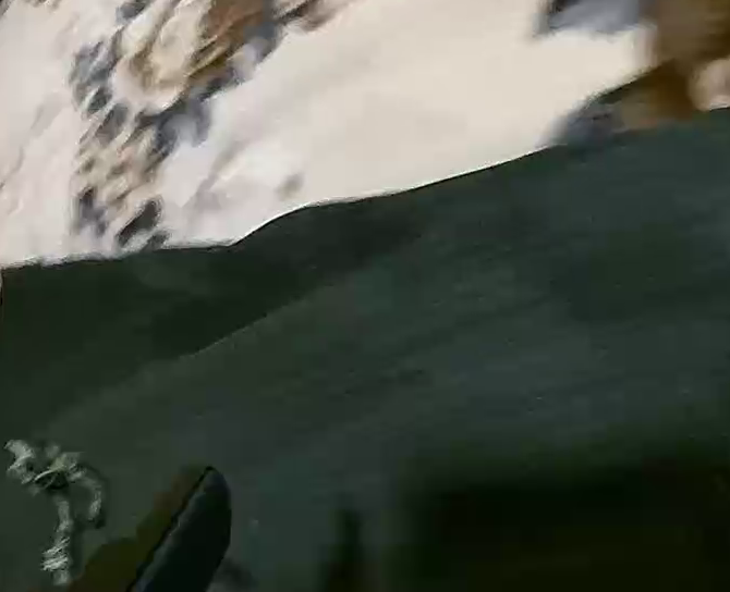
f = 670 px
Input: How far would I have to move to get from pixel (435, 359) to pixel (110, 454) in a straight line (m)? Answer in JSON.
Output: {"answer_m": 0.144}
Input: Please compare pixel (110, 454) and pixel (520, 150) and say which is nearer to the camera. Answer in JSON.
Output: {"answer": "pixel (520, 150)"}
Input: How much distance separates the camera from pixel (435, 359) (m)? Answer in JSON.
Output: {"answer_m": 0.183}
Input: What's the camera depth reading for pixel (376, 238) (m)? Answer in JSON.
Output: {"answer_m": 0.197}
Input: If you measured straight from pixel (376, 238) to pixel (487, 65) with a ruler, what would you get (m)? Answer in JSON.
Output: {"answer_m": 0.067}
